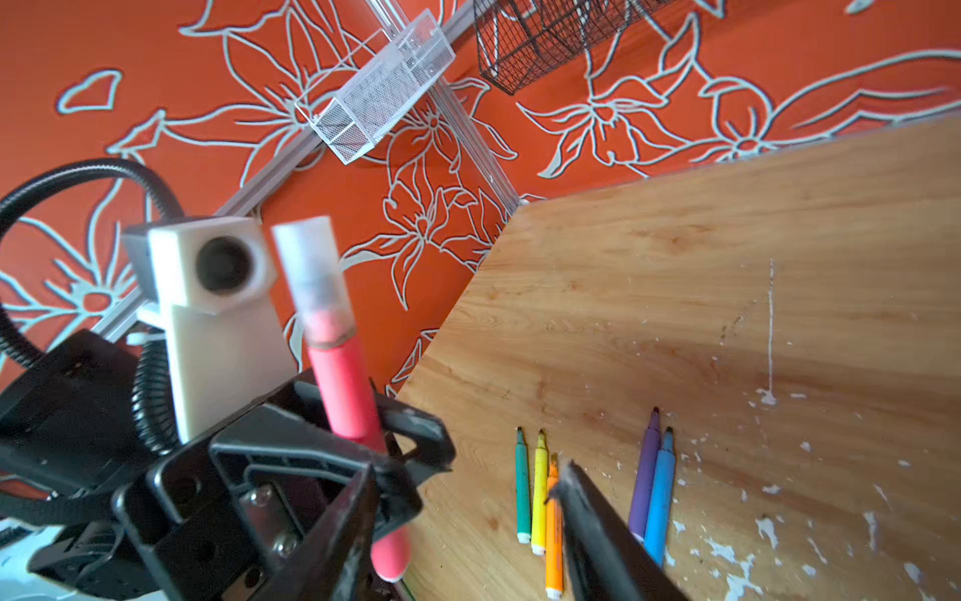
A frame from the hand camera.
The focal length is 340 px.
Input: Given that the translucent pen cap @ (x=305, y=241) won't move, must the blue pen @ (x=655, y=533) go left or right to reach it?
Output: left
Input: Does moving the translucent pen cap @ (x=305, y=241) to where the green pen @ (x=522, y=445) is mean moving it farther from the camera or closer to the camera?
Output: farther
Input: The purple pen @ (x=652, y=434) stays where it is. Does the translucent pen cap @ (x=305, y=241) need to be moved left or right to reach it?
Output: right
Input: Camera-relative depth: does the purple pen @ (x=652, y=434) move closer or farther to get to the translucent pen cap @ (x=305, y=241)?
Output: closer
Input: Looking at the frame, which way is the green pen @ (x=522, y=445) from the translucent pen cap @ (x=305, y=241), up or down?
Output: down
Input: Would the gripper need to travel left to come in line with the green pen @ (x=522, y=445), which stays still? Write 1 for yes and 0 for no.
Output: 0
Input: Measured from the translucent pen cap @ (x=305, y=241), is the blue pen @ (x=655, y=533) up or down in the camera frame?
Output: down
Input: quick depth q: does the blue pen @ (x=655, y=533) need to go farther from the cam or closer to the cam to get to the green pen @ (x=522, y=445)?
Output: farther
